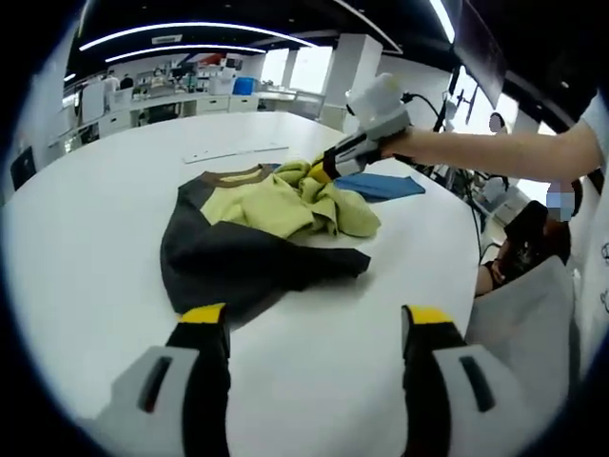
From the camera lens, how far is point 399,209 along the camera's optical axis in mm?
402

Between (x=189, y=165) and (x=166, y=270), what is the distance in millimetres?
296

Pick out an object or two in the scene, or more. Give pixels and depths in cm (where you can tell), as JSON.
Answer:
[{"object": "blue template", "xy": [385, 186], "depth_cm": 47.9}, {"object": "white table", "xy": [86, 257]}, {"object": "thin white strip", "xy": [235, 151], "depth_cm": 45.9}, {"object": "garment", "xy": [257, 238], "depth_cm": 18.9}]

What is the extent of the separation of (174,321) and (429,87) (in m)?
5.496

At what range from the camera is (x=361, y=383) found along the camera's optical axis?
0.443 ft

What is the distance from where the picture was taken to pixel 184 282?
0.157 meters

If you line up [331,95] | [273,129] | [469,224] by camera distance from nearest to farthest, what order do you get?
[469,224] < [273,129] < [331,95]

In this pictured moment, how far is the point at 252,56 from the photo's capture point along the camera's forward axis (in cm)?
496.9

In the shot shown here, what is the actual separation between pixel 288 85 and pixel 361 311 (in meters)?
7.003

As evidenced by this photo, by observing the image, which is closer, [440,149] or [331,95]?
[440,149]

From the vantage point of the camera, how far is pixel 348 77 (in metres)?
3.480

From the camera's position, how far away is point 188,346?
0.197 ft

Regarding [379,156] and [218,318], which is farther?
[379,156]

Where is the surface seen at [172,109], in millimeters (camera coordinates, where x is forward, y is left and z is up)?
(2075, 2101, 1725)

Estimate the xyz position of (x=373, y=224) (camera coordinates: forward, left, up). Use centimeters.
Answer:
(30.3, -9.3, 0.1)

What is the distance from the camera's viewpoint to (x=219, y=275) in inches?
6.87

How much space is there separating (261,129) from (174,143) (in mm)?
331

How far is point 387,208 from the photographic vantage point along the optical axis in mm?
395
